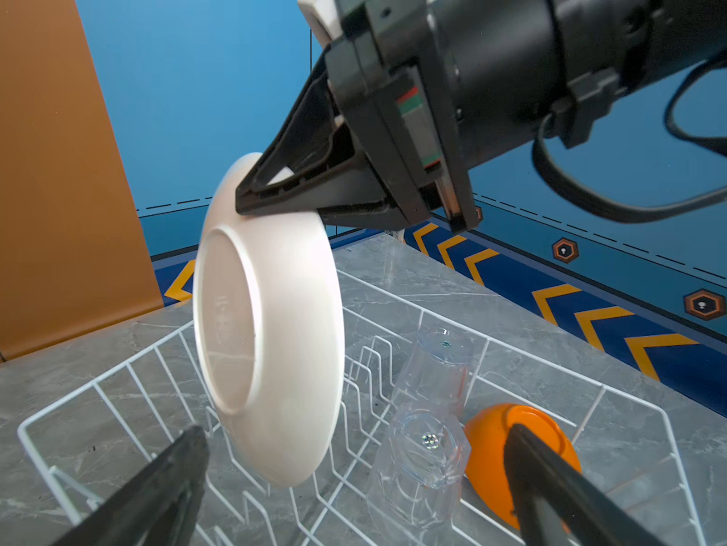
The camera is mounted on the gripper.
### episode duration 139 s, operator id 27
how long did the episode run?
The episode ran for 139 s.

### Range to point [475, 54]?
89 millimetres

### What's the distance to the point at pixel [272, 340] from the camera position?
136 millimetres

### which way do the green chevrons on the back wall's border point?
The chevrons on that border are yellow-orange, not green, and they point left.

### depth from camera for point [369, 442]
364 millimetres

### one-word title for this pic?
Dishes

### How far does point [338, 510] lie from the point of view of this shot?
305 millimetres

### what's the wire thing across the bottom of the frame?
a white dish rack

